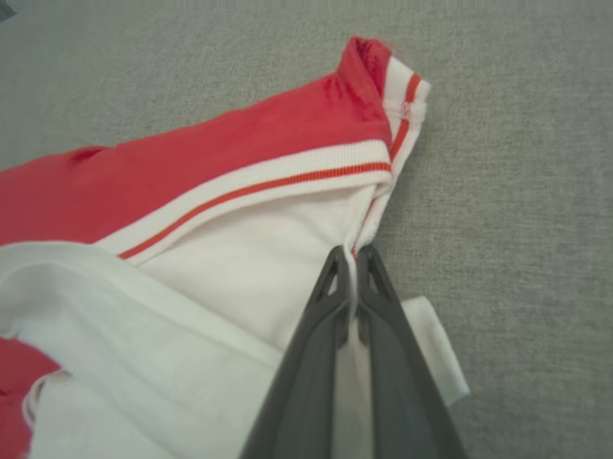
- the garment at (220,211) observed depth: 4.8 inches
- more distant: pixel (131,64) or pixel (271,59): pixel (131,64)
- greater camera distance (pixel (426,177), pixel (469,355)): pixel (426,177)
